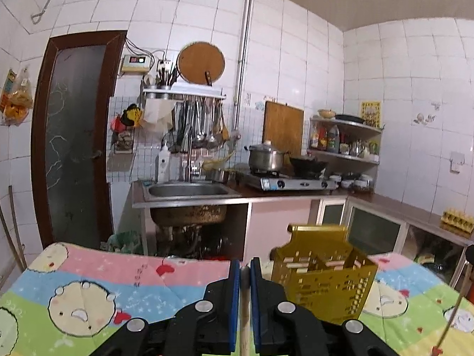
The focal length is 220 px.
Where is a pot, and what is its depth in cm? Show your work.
Pixel: (265, 157)
Edges: (248, 162), (286, 152)
Size in the image = √((286 − 248)² + (162 − 152)²) = 39 px
Physical size ≈ 26.9 cm
Distance = focal length × physical size / size in the image = 220 × 26.9 / 39 = 151.7 cm
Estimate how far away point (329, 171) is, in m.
2.188
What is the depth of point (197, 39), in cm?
125.3
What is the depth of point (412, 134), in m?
1.479
